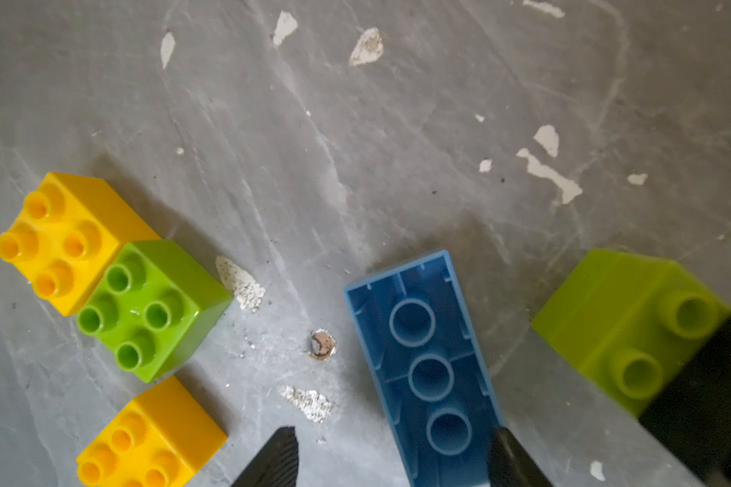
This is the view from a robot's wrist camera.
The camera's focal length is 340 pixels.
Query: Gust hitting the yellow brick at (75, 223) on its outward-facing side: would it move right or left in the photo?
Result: Right.
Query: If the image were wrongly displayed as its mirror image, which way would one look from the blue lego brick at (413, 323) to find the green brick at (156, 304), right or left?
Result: Right.
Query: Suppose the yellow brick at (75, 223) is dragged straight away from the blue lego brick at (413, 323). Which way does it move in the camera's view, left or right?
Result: Left.
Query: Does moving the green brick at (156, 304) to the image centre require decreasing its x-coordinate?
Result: No.
